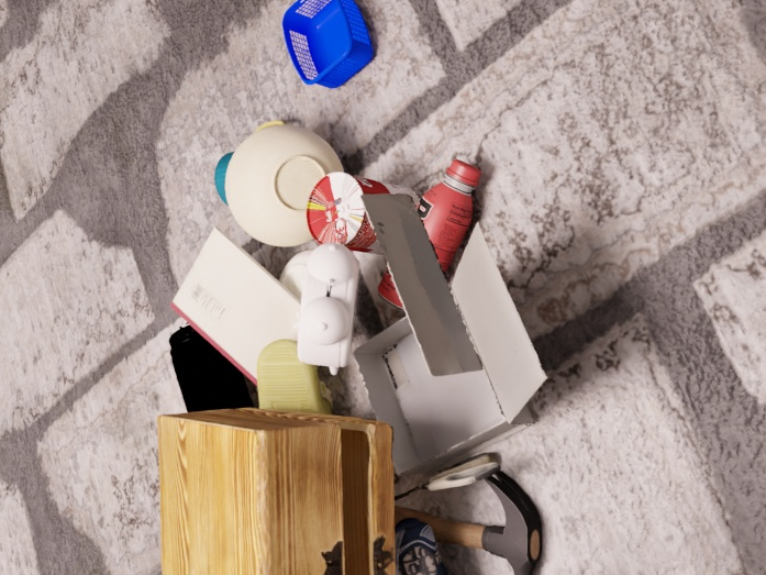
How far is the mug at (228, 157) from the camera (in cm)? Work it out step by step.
Endpoints: (281, 120), (221, 201)
Actual size ≈ 13.1 cm
Size in pixels = √((281 − 221)² + (201 − 120)²) = 101 px
Focal length ≈ 1010 px
Depth = focal length × actual size / size in pixels = 1010 × 13.1 / 101 = 131.0 cm
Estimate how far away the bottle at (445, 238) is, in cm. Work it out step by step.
Endpoints: (470, 164), (399, 308)
Actual size ≈ 18.1 cm
Size in pixels = √((470 − 399)² + (308 − 164)²) = 161 px
Depth = focal length × actual size / size in pixels = 1010 × 18.1 / 161 = 113.5 cm
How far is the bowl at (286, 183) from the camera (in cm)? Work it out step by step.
Endpoints: (298, 125), (250, 236)
Actual size ≈ 14.6 cm
Size in pixels = √((298 − 250)² + (236 − 125)²) = 121 px
Depth = focal length × actual size / size in pixels = 1010 × 14.6 / 121 = 121.9 cm
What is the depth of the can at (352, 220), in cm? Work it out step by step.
Endpoints: (328, 174), (413, 196)
Actual size ≈ 10.1 cm
Size in pixels = √((413 − 328)² + (196 − 174)²) = 88 px
Depth = focal length × actual size / size in pixels = 1010 × 10.1 / 88 = 115.9 cm
